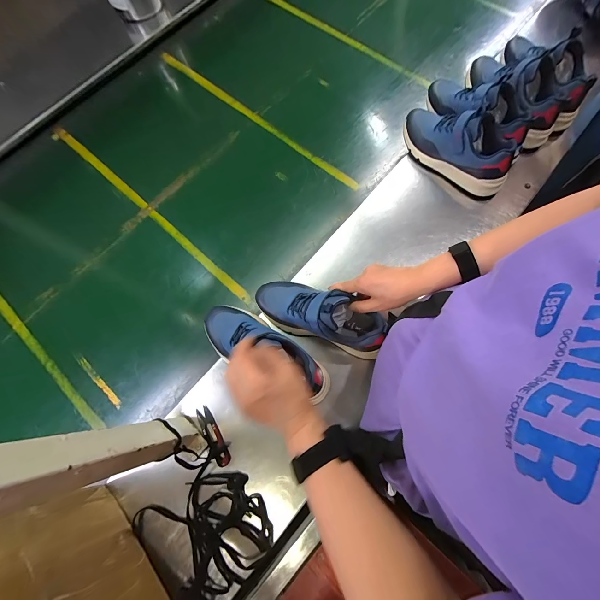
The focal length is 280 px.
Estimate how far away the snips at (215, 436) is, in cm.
46.2
